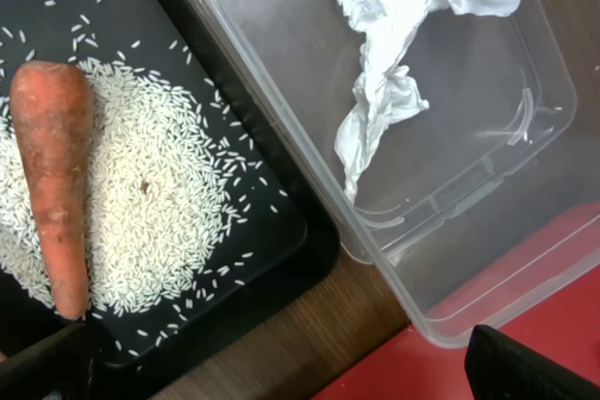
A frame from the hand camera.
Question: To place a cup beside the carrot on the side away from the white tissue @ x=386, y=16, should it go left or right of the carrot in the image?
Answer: left

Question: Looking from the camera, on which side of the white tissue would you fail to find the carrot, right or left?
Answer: right

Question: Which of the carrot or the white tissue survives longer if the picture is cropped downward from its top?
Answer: the carrot

